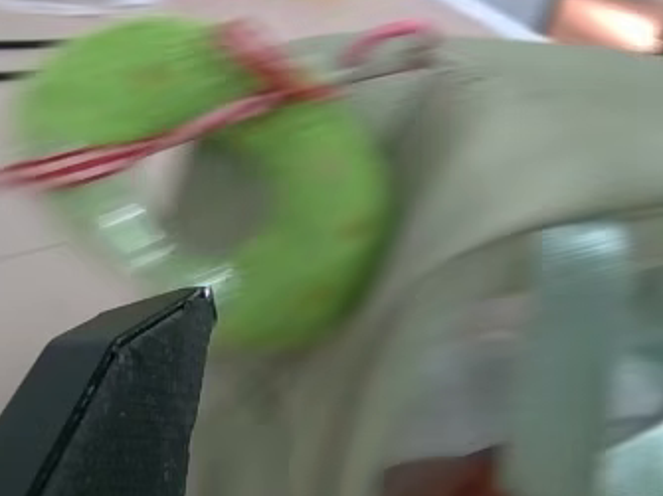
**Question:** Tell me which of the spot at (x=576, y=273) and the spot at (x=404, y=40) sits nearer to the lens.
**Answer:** The spot at (x=576, y=273) is the nearer one.

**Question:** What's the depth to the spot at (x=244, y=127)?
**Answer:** Approximately 177 mm.

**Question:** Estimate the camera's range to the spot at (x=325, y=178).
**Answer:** 169 mm, roughly.

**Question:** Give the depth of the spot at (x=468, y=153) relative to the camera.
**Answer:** The camera is 167 mm from the spot at (x=468, y=153).

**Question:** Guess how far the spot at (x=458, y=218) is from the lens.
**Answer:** Roughly 158 mm.

